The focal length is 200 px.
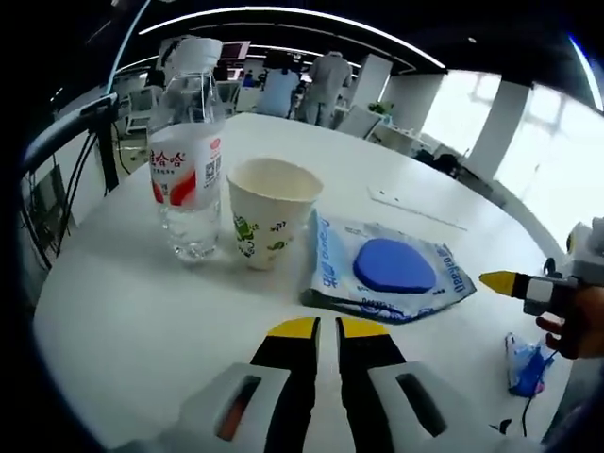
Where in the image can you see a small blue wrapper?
[525,363]

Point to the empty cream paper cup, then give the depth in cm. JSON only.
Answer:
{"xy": [270, 219], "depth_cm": 13.4}

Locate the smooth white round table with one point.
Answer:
(122, 310)

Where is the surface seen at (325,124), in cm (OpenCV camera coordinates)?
(6.3, -138.0, 228.7)

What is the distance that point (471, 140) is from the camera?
2345mm

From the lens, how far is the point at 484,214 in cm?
63.1

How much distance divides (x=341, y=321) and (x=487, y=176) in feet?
10.462

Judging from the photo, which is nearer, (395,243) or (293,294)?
(293,294)

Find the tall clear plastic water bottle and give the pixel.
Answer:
[187, 160]

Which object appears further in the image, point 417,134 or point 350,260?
point 417,134

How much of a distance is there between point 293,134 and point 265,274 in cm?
53.7

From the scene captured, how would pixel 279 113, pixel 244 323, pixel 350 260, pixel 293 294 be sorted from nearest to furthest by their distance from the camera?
1. pixel 244 323
2. pixel 293 294
3. pixel 350 260
4. pixel 279 113

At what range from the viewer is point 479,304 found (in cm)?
21.8

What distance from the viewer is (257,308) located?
0.147m

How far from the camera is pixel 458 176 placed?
224.8 cm

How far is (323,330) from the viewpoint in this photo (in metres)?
0.148

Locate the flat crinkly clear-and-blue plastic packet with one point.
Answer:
[386,278]

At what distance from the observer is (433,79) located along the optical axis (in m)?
3.051

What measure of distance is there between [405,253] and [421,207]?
9.09 inches

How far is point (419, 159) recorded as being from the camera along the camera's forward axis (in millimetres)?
2348

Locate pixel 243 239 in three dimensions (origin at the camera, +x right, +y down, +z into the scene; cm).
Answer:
(-6.1, 0.5, 15.2)

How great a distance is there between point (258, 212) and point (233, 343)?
9.6 centimetres
